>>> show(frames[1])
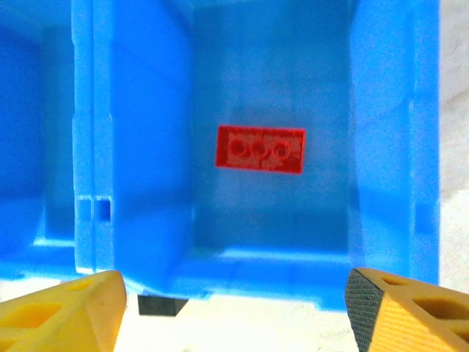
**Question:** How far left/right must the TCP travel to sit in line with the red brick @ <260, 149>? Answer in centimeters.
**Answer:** 2.0cm to the right

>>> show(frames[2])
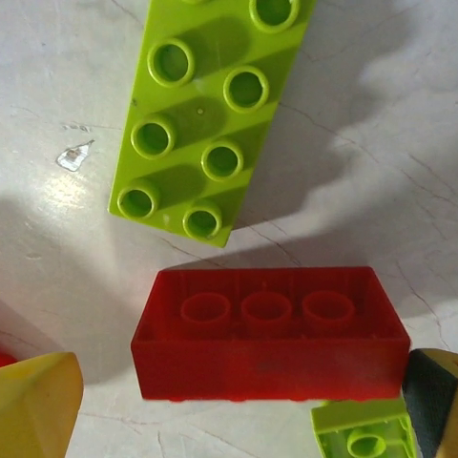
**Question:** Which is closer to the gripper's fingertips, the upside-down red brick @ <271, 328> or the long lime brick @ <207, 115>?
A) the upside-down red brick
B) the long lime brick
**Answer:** A

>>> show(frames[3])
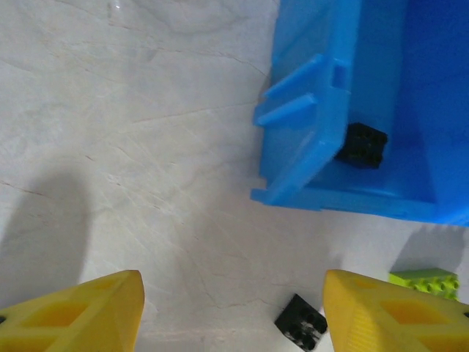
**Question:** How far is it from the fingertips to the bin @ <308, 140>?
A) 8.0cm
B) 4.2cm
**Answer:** A

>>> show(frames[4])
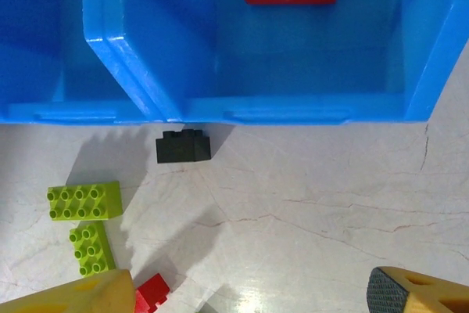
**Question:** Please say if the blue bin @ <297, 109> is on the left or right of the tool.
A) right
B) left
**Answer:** A

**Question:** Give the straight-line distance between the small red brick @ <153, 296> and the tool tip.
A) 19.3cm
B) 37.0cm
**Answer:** A

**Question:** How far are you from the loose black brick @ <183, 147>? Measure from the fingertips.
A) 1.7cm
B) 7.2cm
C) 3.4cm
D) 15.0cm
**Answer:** D

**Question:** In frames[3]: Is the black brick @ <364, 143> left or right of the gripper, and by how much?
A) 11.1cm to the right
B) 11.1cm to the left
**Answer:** A

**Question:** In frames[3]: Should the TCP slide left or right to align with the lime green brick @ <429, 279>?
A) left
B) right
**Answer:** B

